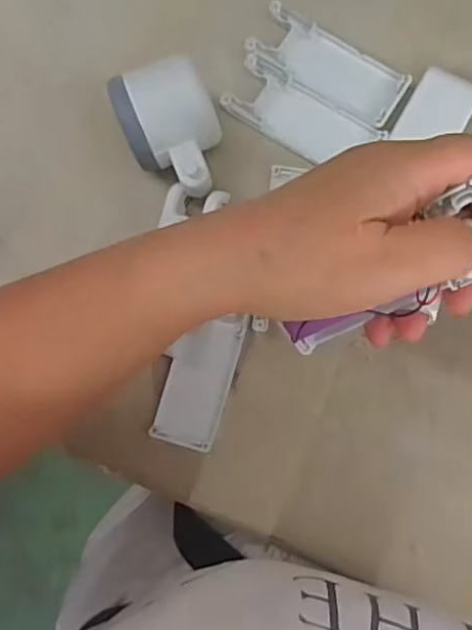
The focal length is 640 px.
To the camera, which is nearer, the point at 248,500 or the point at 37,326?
the point at 37,326

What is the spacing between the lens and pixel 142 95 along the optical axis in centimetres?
37.1

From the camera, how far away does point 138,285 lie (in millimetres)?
235

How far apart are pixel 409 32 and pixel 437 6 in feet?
0.082

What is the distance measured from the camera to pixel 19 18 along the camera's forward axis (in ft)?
1.429

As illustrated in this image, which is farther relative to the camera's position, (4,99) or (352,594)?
(4,99)

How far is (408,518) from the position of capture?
38.5cm

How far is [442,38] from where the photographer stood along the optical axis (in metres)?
0.410

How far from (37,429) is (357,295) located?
0.136 meters

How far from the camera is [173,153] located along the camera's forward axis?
1.248ft

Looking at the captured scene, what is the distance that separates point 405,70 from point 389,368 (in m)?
0.193

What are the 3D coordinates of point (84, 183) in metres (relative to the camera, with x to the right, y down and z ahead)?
(-0.100, -0.087, 0.429)

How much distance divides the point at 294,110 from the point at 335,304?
23.2 centimetres

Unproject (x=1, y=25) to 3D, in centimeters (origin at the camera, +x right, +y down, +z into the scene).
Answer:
(-15.7, -19.4, 43.7)

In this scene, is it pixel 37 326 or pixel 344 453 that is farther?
pixel 344 453

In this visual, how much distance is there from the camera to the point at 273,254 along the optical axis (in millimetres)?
220

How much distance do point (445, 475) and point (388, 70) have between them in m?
0.257

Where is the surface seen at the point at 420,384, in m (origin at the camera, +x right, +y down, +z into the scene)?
(0.115, 0.043, 0.394)

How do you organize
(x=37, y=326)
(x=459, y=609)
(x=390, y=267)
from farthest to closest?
(x=459, y=609) > (x=37, y=326) > (x=390, y=267)

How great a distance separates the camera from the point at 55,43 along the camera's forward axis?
432 mm

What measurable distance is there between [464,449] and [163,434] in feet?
0.603

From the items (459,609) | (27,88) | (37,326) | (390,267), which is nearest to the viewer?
(390,267)

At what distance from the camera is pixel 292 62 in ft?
1.359
